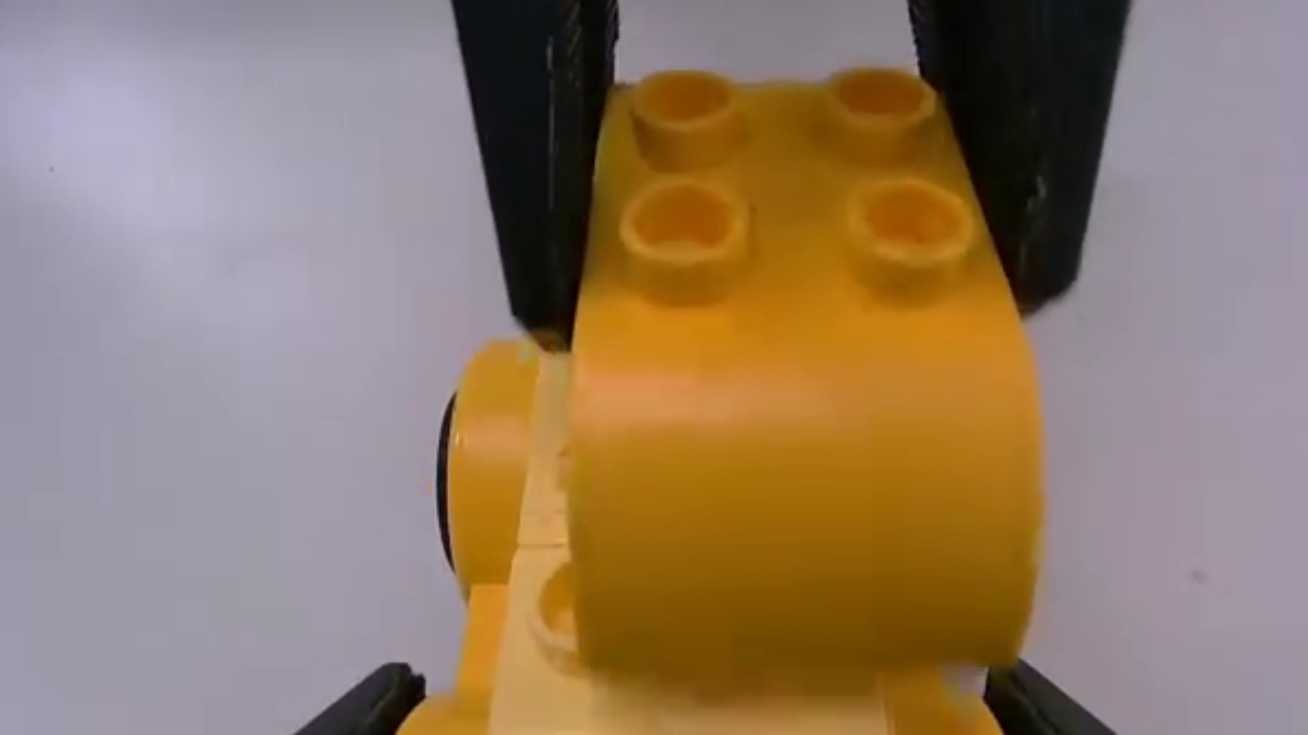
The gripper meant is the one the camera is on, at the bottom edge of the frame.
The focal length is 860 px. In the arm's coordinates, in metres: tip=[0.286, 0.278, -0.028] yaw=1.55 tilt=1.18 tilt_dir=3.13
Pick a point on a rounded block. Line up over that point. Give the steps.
Rounded block: at (802, 389)
Where the gripper would land: (704, 711)
Error right in the image: about 0.008 m
Error up in the image: about 0.003 m
Image right, in the arm's axes = (cos(yaw), sin(yaw)) = (cos(1.55), sin(1.55)) = (0.021, 1.000)
Image up, in the arm's axes = (-sin(yaw), cos(yaw)) = (-1.000, 0.021)
Move = error right * image right + error up * image up = 0.008 * (0.021, 1.000) + 0.003 * (-1.000, 0.021) = (-0.003, 0.008) m
Goal = tip + move = (0.286, 0.278) + (-0.003, 0.008) = (0.283, 0.286) m
Distance to move = sqrt((-0.003)^2 + 0.008^2) = 0.009 m
Lined up before the move (within 0.02 m)? 0.009 < 0.02, so yes
